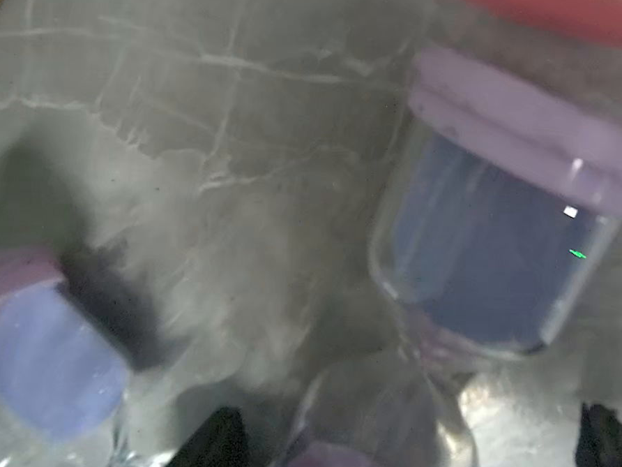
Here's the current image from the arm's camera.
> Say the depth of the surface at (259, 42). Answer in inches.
About 4.1 in
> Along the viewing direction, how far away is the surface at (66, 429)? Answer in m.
About 0.130 m
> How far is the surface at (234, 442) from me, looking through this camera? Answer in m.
About 0.102 m
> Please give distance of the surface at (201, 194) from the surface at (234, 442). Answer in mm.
About 52 mm
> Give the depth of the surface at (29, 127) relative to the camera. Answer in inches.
About 5.1 in
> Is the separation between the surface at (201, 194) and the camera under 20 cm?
Yes
